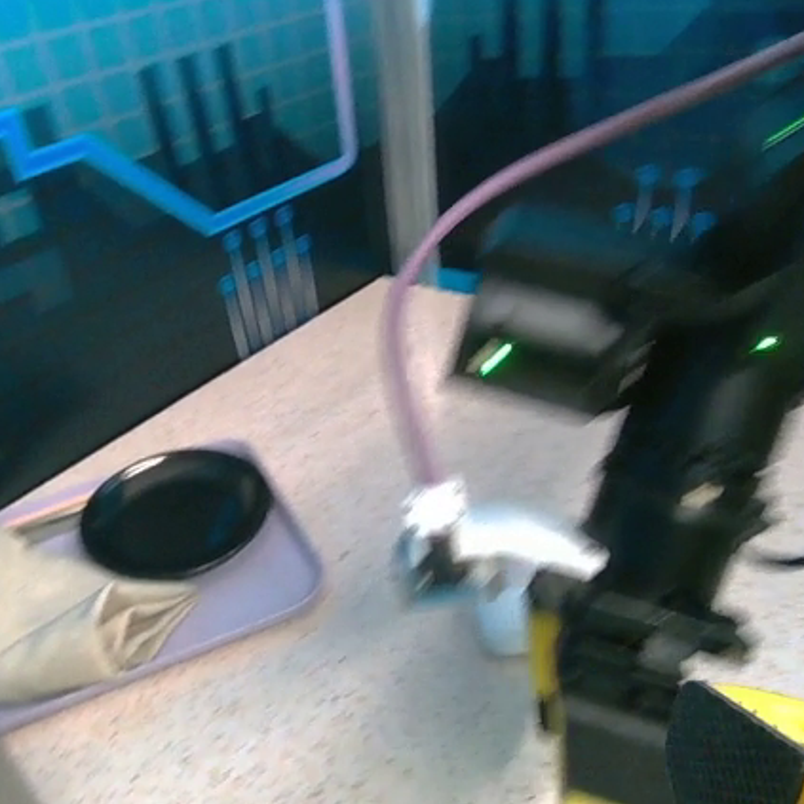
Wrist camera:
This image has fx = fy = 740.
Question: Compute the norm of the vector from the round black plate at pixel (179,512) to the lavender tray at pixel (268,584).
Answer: 106 millimetres

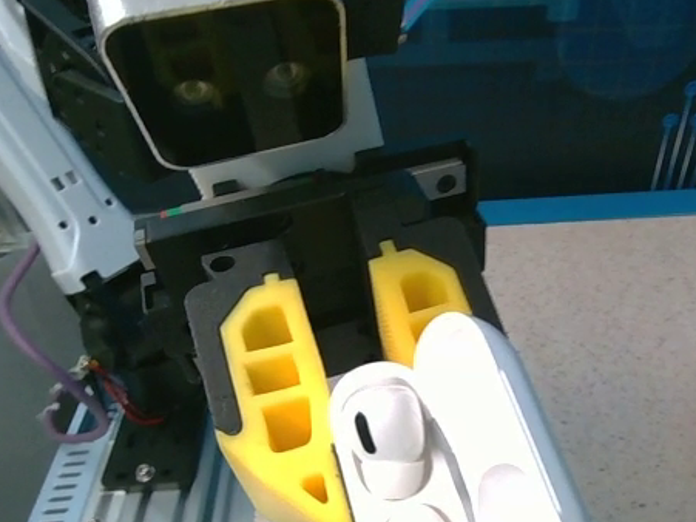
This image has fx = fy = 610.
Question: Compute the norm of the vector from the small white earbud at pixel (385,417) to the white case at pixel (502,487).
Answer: 25 millimetres

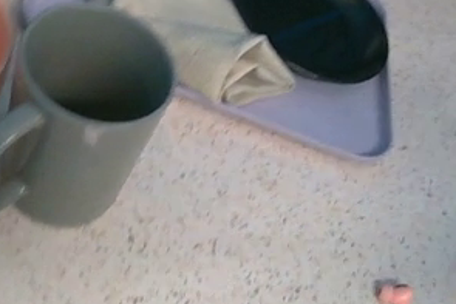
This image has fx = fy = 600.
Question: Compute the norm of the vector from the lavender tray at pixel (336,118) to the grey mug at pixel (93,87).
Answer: 231 millimetres

